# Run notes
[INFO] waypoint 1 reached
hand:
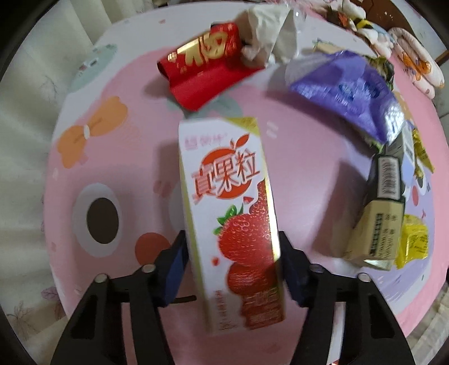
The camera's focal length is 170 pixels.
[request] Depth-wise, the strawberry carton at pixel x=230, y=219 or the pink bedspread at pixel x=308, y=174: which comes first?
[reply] the strawberry carton
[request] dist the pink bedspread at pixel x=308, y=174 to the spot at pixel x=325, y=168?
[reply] roughly 23 mm
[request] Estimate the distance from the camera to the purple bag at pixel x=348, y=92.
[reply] roughly 137 mm
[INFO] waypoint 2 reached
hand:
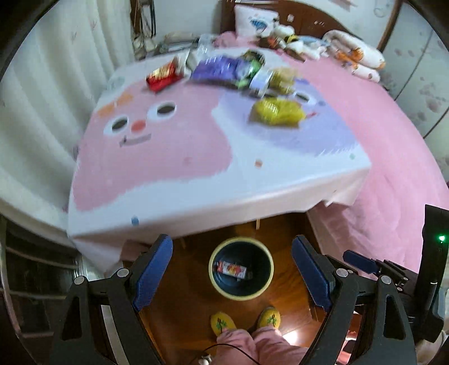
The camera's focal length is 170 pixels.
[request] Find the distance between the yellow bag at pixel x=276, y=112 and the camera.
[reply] roughly 363 mm
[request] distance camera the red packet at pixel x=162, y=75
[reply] roughly 404 mm
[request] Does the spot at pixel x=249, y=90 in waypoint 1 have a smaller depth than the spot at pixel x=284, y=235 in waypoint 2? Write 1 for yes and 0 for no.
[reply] 1
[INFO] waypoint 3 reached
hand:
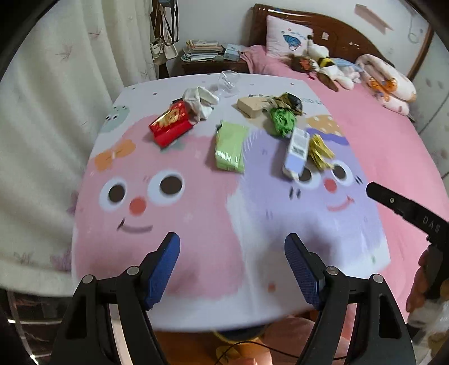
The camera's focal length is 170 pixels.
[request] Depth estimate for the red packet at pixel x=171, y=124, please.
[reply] roughly 345 mm
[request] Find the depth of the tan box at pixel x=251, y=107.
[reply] roughly 396 mm
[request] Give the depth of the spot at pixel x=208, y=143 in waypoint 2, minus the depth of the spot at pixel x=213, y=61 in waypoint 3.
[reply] -641 mm
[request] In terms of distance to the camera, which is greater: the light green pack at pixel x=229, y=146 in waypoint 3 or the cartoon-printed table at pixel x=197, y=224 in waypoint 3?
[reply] the light green pack
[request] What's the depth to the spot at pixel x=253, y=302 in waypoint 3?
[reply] roughly 233 mm
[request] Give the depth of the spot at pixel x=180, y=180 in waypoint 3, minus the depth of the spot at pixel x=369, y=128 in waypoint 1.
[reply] 174 mm
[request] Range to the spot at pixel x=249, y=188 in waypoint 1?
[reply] roughly 106 mm
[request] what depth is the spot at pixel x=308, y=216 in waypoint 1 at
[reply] roughly 152 mm
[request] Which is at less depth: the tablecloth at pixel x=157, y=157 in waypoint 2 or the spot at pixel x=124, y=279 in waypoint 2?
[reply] the spot at pixel x=124, y=279 in waypoint 2
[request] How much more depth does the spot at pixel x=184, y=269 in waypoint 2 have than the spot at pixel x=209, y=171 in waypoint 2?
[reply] roughly 532 mm
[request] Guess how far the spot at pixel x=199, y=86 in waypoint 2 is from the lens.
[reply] roughly 428 mm
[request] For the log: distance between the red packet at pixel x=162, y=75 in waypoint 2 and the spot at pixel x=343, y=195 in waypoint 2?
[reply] roughly 635 mm
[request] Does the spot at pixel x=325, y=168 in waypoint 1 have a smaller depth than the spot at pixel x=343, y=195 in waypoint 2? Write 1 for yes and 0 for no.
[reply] 1
